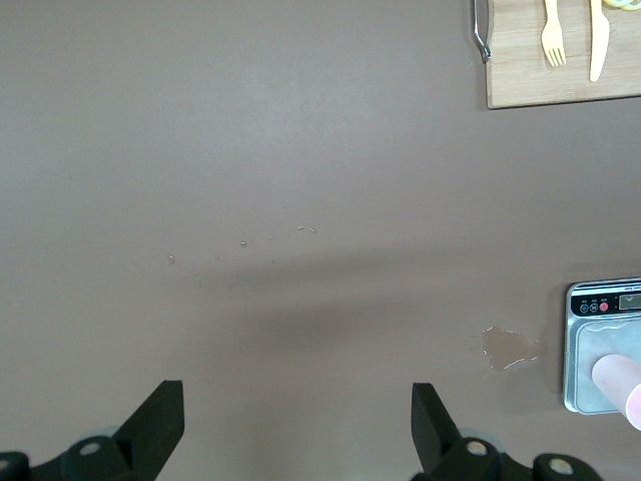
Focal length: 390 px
Checking: how far is the point at (401,430) from my camera right now in inches? I'd estimate 23.8 inches.
i need the depth for the point at (307,446)
I need it in inches. That's 23.8 inches.
depth of the point at (509,118)
I need it in inches. That's 20.8 inches.
Please estimate how far the point at (509,118) lies from the point at (344,242). I need it in inches. It comes to 11.1 inches.
The point at (114,129) is how far from the camera in inches? It's roughly 20.4 inches from the lens.
What distance is there between the point at (558,73) and the point at (307,446) in inches? I'd say 25.5 inches.
